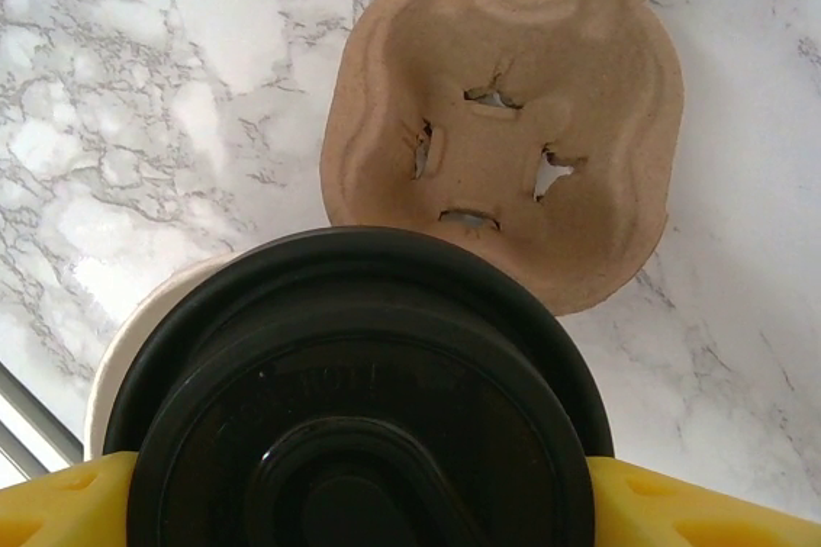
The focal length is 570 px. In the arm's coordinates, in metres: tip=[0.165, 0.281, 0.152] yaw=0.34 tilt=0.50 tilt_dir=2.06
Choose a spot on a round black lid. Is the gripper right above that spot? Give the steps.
Round black lid: at (357, 450)
Spot straight below the gripper: (360, 487)
Offset right in the picture ≈ 0.001 m
Offset up in the picture ≈ 0.010 m
Picture right, in the arm's axes = (cos(yaw), sin(yaw)) = (cos(0.34), sin(0.34)) = (0.943, 0.333)
Picture up, in the arm's axes = (-sin(yaw), cos(yaw)) = (-0.333, 0.943)
Move = offset right * picture right + offset up * picture up = 0.001 * (0.943, 0.333) + 0.010 * (-0.333, 0.943) = (-0.002, 0.010) m
New position = tip + move = (0.165, 0.281) + (-0.002, 0.010) = (0.163, 0.291) m
Length of the move = sqrt((-0.002)^2 + 0.010^2) = 0.010 m
Lined up (within 0.02 m)? 0.010 < 0.02, so yes
